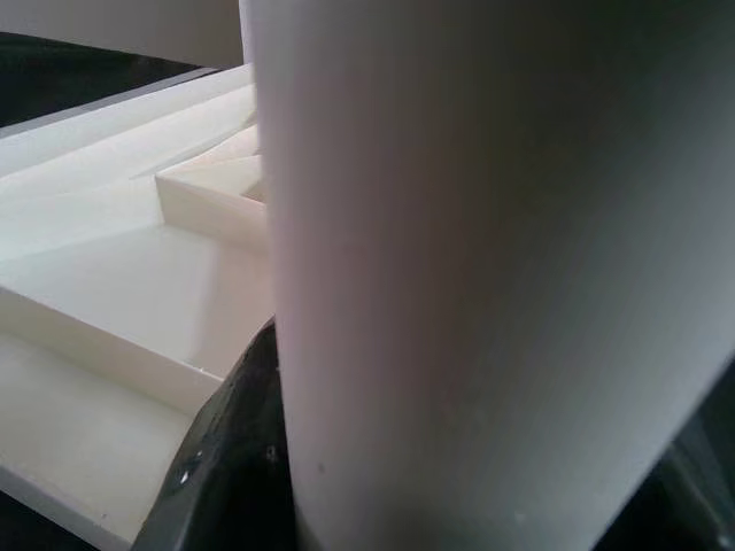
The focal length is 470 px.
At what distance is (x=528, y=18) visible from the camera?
39 millimetres

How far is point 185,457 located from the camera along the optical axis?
0.061 metres

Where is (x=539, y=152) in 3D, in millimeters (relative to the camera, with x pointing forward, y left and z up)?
(42, -16, 11)

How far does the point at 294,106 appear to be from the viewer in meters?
0.050

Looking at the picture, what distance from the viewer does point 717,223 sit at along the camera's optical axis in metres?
0.048

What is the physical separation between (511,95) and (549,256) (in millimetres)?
16

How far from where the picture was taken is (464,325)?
0.167 feet

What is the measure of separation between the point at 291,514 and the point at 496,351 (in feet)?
0.117

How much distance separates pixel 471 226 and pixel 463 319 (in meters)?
0.011

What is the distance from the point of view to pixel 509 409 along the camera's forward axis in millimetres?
56

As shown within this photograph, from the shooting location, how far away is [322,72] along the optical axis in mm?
46

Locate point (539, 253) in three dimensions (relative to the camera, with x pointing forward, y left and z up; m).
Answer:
(0.046, -0.017, 0.002)

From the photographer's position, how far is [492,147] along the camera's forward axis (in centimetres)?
4.2

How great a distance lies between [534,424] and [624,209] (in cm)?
2.8

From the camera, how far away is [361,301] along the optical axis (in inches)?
2.13

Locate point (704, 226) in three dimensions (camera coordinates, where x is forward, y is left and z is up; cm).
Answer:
(4.8, -3.5, 0.5)
